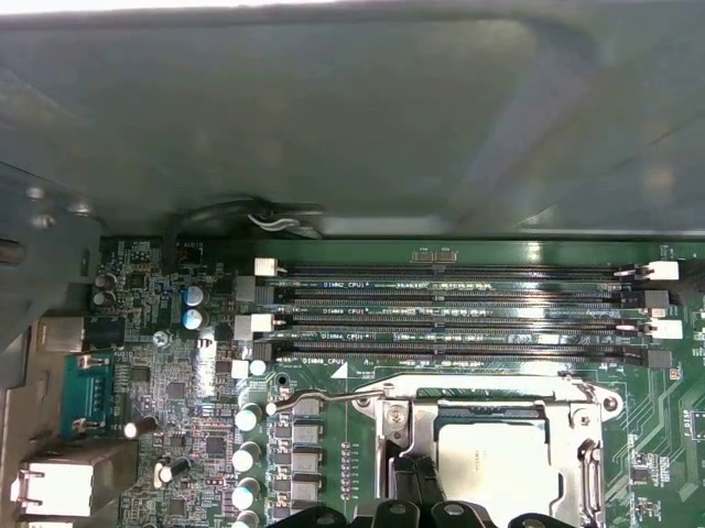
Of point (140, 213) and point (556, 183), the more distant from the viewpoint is point (140, 213).
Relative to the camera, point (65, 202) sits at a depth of 124 millimeters.
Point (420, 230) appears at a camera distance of 163 millimeters.
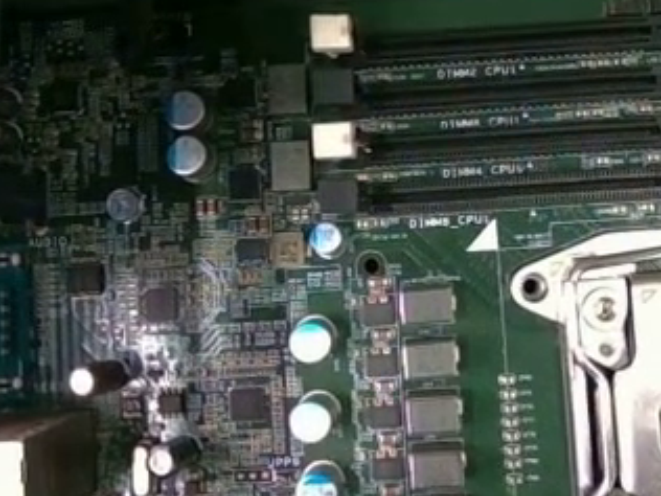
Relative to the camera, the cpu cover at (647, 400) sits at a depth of 155 millimeters.
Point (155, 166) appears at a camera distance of 175 millimeters.
